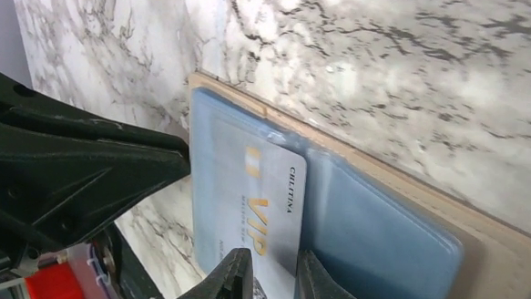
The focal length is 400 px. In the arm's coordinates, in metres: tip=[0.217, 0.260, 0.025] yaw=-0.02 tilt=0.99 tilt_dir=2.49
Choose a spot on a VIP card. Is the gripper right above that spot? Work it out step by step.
VIP card: pixel (260, 210)
Where the gripper would land: (284, 254)
Error right in the image ≈ -0.014 m
Error up in the image ≈ 0.014 m
Image right, in the arm's axes = (cos(yaw), sin(yaw)) = (cos(-0.02), sin(-0.02)) = (1.000, -0.020)
Image up, in the arm's axes = (-sin(yaw), cos(yaw)) = (0.020, 1.000)
Move = error right × image right + error up × image up = -0.014 × (1.000, -0.020) + 0.014 × (0.020, 1.000) = (-0.014, 0.014) m
New position = tip + move = (0.217, 0.260) + (-0.014, 0.014) = (0.203, 0.274) m
Distance to move = √((-0.014)² + 0.014²) = 0.01980 m
Lined up (within 0.02 m)? 0.01980 < 0.02, so yes
